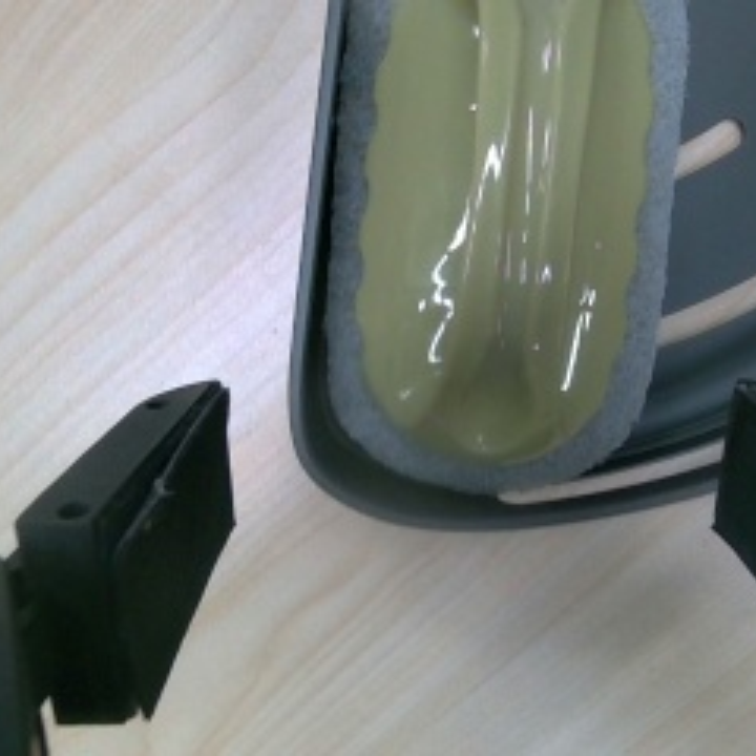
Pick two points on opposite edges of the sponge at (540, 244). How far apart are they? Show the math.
True span ≈ 7.5 cm
Edge pixels: (333, 232), (663, 252)
Apparent span = √((663 - 333)² + (252 - 232)²) = 331 px
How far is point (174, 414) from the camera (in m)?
0.09
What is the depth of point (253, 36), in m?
0.18
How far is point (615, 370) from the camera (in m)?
0.15
